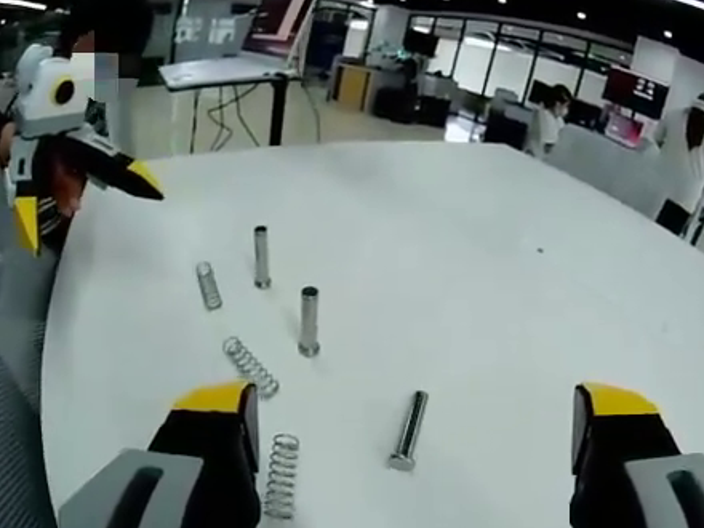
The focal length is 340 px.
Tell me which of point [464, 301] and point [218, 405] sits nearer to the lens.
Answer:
point [218, 405]
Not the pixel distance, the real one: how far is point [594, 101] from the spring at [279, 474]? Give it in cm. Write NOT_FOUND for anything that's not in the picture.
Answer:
517 centimeters
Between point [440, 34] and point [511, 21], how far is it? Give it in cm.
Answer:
121 centimeters
